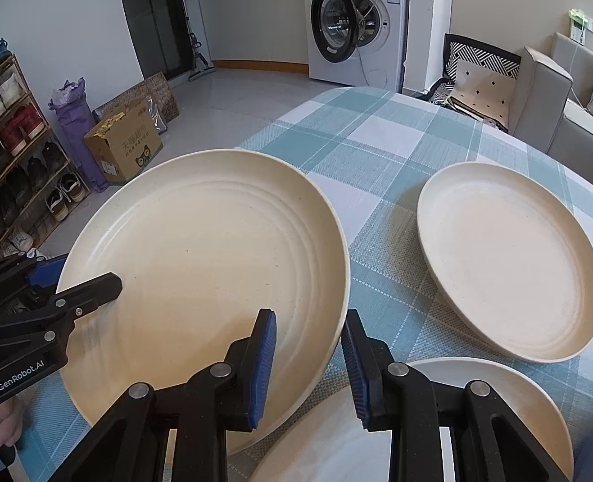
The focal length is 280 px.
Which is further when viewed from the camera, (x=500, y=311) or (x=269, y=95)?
(x=269, y=95)

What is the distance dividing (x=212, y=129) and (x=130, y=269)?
132.7 cm

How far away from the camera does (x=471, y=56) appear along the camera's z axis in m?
1.225

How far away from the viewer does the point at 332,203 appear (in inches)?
9.25

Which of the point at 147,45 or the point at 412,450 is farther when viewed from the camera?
the point at 147,45

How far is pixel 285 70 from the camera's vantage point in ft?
5.868

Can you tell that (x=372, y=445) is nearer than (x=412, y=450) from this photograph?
No

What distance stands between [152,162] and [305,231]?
129.0cm

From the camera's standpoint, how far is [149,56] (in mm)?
1666

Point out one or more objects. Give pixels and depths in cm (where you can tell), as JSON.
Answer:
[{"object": "shoe rack", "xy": [1, 141]}, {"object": "table", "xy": [365, 137], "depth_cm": 30.1}, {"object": "cardboard box", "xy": [123, 145], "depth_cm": 98.3}, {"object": "large cream plate", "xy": [212, 254], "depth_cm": 16.9}, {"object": "washing machine", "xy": [357, 14], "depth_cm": 91.4}]

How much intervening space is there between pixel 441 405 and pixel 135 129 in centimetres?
135.2

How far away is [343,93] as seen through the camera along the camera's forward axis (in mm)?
392

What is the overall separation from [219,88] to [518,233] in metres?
2.052

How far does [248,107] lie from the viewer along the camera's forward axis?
1439 mm

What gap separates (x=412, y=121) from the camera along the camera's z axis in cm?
32.4

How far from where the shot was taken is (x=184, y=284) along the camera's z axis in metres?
0.160

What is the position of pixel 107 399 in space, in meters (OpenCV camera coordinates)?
(-0.109, 0.088, 0.110)

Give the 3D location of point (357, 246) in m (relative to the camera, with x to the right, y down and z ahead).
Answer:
(0.046, 0.004, 0.205)
